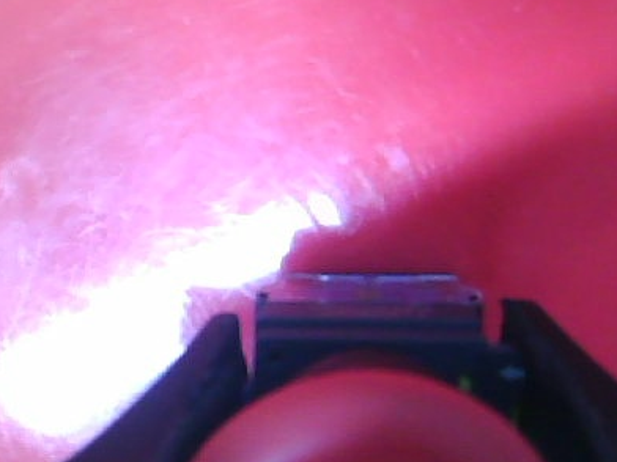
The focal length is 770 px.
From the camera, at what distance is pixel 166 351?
0.150m

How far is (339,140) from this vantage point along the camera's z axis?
0.139 metres

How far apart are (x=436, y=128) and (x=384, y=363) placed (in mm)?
58

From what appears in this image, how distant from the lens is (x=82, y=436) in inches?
6.11

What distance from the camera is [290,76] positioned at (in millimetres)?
139

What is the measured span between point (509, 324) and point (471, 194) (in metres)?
0.030

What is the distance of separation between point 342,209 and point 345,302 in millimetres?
37

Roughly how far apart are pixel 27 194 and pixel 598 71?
10.7cm

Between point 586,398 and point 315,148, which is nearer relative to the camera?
point 586,398

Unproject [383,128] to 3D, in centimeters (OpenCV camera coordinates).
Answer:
(1.3, -1.8, 13.7)

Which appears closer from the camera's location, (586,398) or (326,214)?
(586,398)

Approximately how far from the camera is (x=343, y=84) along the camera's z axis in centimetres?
13.8

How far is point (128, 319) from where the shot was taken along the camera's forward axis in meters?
0.151

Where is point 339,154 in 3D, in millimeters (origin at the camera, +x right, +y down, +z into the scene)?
(6, -14, 139)

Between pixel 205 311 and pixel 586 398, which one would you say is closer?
pixel 586 398

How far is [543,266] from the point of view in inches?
5.34

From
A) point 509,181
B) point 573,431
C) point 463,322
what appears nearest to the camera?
point 573,431

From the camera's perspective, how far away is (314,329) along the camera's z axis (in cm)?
10.3

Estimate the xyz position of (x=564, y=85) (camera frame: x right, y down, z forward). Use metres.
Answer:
(0.045, -0.025, 0.131)

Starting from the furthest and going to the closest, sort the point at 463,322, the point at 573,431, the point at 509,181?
the point at 509,181
the point at 463,322
the point at 573,431

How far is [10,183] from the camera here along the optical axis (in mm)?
152
